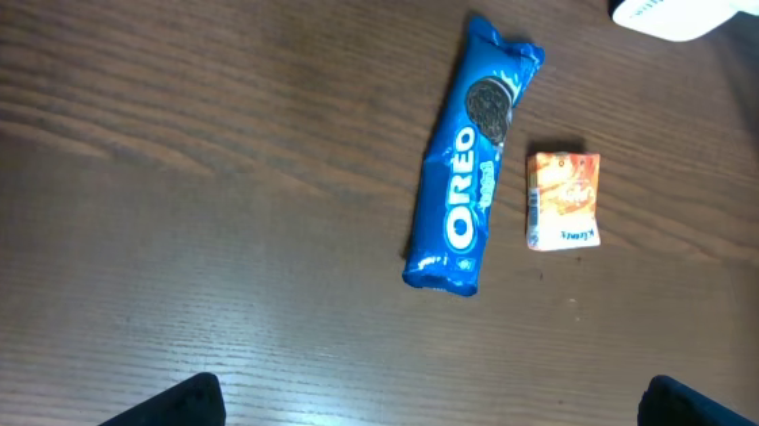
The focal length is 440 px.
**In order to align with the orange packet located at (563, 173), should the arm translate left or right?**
right

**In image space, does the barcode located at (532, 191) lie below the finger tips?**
no

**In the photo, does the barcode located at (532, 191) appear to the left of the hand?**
no

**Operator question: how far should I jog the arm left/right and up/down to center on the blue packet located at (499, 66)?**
4.9 cm to the right and 4.9 cm up

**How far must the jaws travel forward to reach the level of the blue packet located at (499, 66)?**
approximately 26.3 cm

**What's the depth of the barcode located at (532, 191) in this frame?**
approximately 33.8 cm

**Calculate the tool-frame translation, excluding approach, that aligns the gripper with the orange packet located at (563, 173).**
10.1 cm to the right and 2.5 cm down

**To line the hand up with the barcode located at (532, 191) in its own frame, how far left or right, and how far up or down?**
7.9 cm to the right and 4.0 cm down

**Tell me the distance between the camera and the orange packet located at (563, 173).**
approximately 33.1 cm

